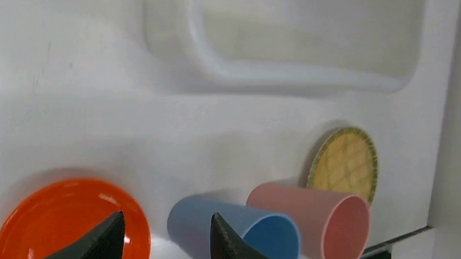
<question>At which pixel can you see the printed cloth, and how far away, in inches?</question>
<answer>There isn't a printed cloth in this view.</answer>
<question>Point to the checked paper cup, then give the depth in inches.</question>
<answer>There isn't a checked paper cup in this view.</answer>
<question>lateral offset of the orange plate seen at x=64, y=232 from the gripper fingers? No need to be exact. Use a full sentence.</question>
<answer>The horizontal offset in the image from the tool tip to the orange plate seen at x=64, y=232 is 4 inches left.</answer>
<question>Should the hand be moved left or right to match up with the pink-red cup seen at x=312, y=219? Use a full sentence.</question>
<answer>In the photo, the pink-red cup seen at x=312, y=219 is found to the right of the gripper.</answer>
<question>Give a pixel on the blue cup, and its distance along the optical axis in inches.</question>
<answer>x=230, y=212, 13 inches</answer>
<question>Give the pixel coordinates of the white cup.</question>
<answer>I can't spot any white cup.</answer>
